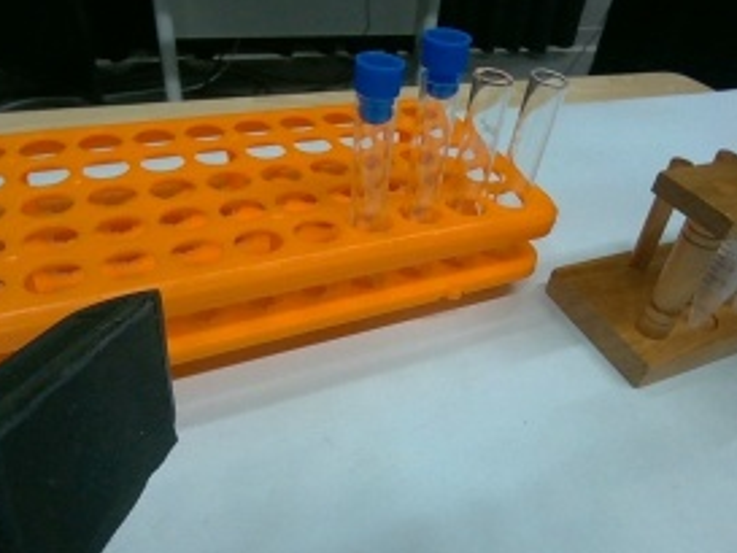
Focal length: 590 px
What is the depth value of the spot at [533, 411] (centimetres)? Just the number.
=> 22.8
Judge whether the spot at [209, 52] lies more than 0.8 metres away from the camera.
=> yes
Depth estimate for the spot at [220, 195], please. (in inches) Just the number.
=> 9.5
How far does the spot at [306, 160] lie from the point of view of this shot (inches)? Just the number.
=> 10.6
